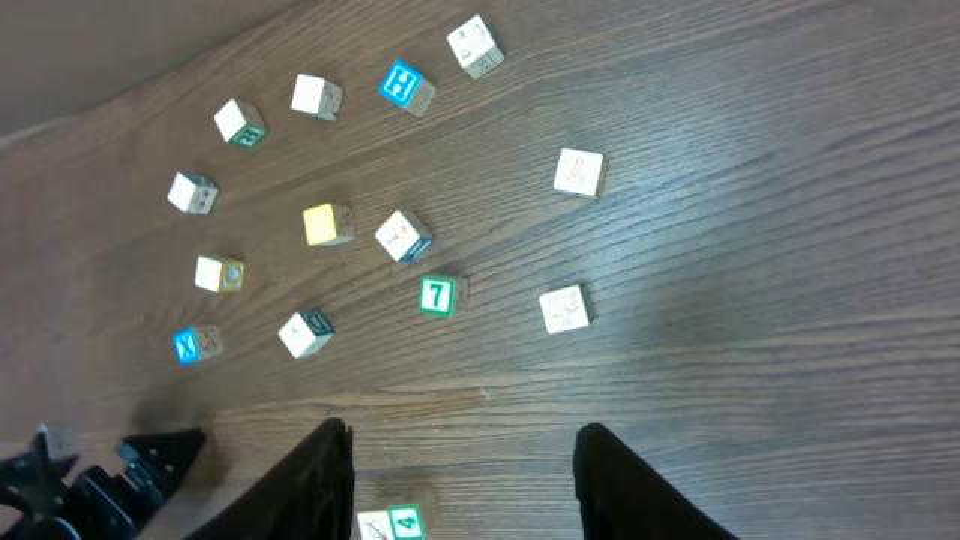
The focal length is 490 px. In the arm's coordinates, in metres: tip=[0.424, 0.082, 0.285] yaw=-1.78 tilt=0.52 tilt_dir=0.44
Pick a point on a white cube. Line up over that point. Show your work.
White cube: pixel (477, 53)
Where the gripper would land: (603, 307)
Error right in the picture ≈ -0.093 m
Error up in the picture ≈ 0.193 m
Picture right, in the arm's axes = (cos(yaw), sin(yaw)) = (cos(-1.78), sin(-1.78)) = (-0.208, -0.978)
Picture up, in the arm's axes = (-sin(yaw), cos(yaw)) = (0.978, -0.208)
Move = error right * picture right + error up * picture up = -0.093 * (-0.208, -0.978) + 0.193 * (0.978, -0.208) = (0.208, 0.051) m
Target = tip + move = (0.424, 0.082) + (0.208, 0.051) = (0.632, 0.133) m
Distance to move = sqrt(0.208^2 + 0.051^2) = 0.214 m
Lined up to begin with (within 0.02 m)? 0.214 >= 0.02, so no
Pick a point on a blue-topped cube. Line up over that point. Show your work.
Blue-topped cube: pixel (408, 89)
Where the gripper would land: (603, 307)
Error right in the picture ≈ -0.152 m
Error up in the picture ≈ 0.171 m
Picture right, in the arm's axes = (cos(yaw), sin(yaw)) = (cos(-1.78), sin(-1.78)) = (-0.208, -0.978)
Picture up, in the arm's axes = (-sin(yaw), cos(yaw)) = (0.978, -0.208)
Move = error right * picture right + error up * picture up = -0.152 * (-0.208, -0.978) + 0.171 * (0.978, -0.208) = (0.199, 0.113) m
Target = tip + move = (0.424, 0.082) + (0.199, 0.113) = (0.623, 0.195) m
Distance to move = sqrt(0.199^2 + 0.113^2) = 0.229 m
Lined up to begin with (within 0.02 m)? 0.229 >= 0.02, so no
